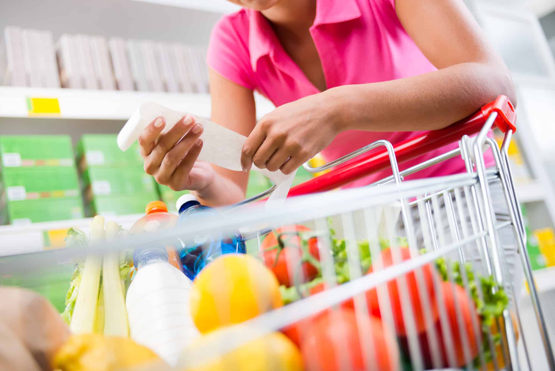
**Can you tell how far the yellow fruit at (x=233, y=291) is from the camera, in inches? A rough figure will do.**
The depth is 23 in.

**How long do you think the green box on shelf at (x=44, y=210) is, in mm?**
It's 199 mm long.

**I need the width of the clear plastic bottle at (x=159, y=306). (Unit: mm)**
67 mm, roughly.

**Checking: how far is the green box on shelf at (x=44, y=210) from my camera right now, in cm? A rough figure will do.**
I'd estimate 164 cm.

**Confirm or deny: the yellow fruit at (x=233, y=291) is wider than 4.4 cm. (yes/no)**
yes

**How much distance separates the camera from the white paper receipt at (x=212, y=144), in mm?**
Its depth is about 880 mm.

